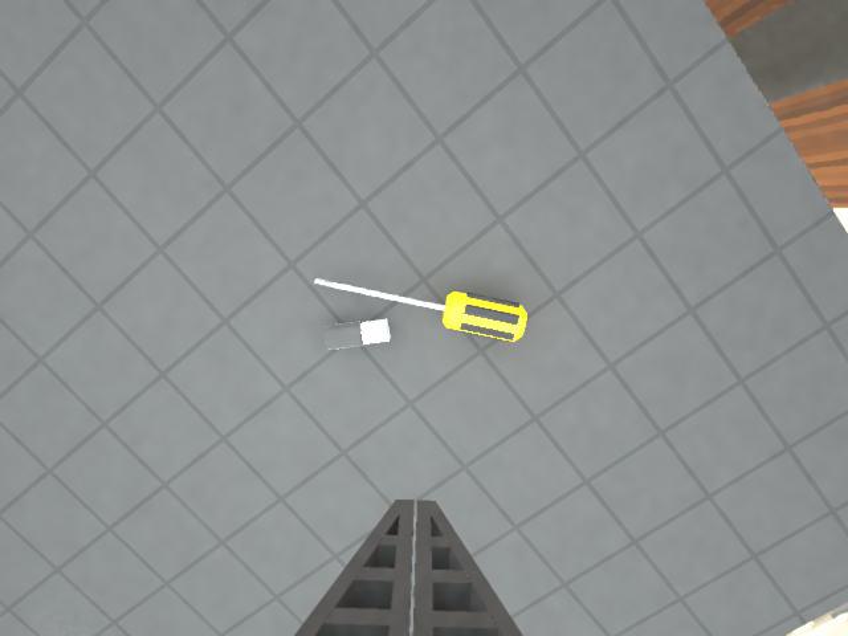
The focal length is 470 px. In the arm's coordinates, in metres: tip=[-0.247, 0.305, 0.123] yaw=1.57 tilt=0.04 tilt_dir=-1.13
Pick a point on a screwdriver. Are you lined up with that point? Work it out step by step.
Screwdriver: at (464, 312)
Spot straight below the gripper: (432, 334)
Gap right in the picture ≈ 0.017 m
Gap up in the picture ≈ 0.019 m
Picture right, in the arm's axes = (cos(yaw), sin(yaw)) = (cos(1.57), sin(1.57)) = (0.001, 1.000)
Picture up, in the arm's axes = (-sin(yaw), cos(yaw)) = (-1.000, 0.001)
Move = gap right * picture right + gap up * picture up = 0.017 * (0.001, 1.000) + 0.019 * (-1.000, 0.001) = (-0.019, 0.017) m
Target = tip + move = (-0.247, 0.305) + (-0.019, 0.017) = (-0.266, 0.322) m
Distance to move = sqrt((-0.019)^2 + 0.017^2) = 0.025 m
Lined up (within 0.02 m)? 0.025 >= 0.02, so no
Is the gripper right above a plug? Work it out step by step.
Plug: at (355, 334)
Spot straight below the gripper: (432, 334)
Gap right in the picture ≈ -0.043 m
Gap up in the picture ≈ 0.002 m
Picture right, in the arm's axes = (cos(yaw), sin(yaw)) = (cos(1.57), sin(1.57)) = (0.001, 1.000)
Picture up, in the arm's axes = (-sin(yaw), cos(yaw)) = (-1.000, 0.001)
Move = gap right * picture right + gap up * picture up = -0.043 * (0.001, 1.000) + 0.002 * (-1.000, 0.001) = (-0.002, -0.043) m
Target = tip + move = (-0.247, 0.305) + (-0.002, -0.043) = (-0.249, 0.262) m
Distance to move = sqrt((-0.002)^2 + (-0.043)^2) = 0.043 m
Lined up (within 0.02 m)? 0.043 >= 0.02, so no
